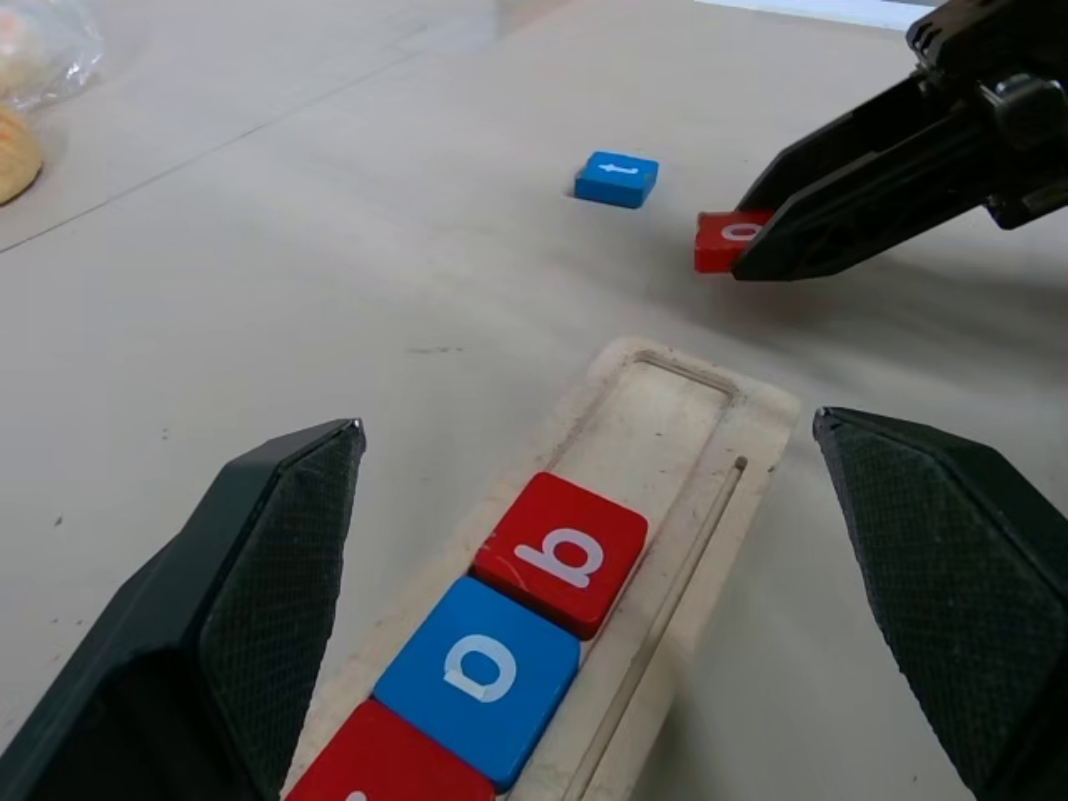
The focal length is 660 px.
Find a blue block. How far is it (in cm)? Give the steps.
Position in the image: (479, 680)
Opposite edges: (420, 627), (547, 722)
Size in pixels = √((547 - 420)² + (722 - 627)²) = 159 px
Physical size ≈ 3.1 cm
Depth = focal length · physical size / size in pixels = 660 · 3.1 / 159 = 12.9 cm
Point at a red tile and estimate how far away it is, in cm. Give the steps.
Position in the image: (561, 551)
Opposite edges: (504, 515), (623, 584)
Size in pixels = √((623 - 504)² + (584 - 515)²) = 138 px
Physical size ≈ 3.1 cm
Depth = focal length · physical size / size in pixels = 660 · 3.1 / 138 = 14.8 cm
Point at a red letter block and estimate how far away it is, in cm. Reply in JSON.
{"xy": [725, 234], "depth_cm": 22.4}
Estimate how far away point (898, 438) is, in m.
0.083
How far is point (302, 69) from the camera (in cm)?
41.5
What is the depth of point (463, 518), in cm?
16.5
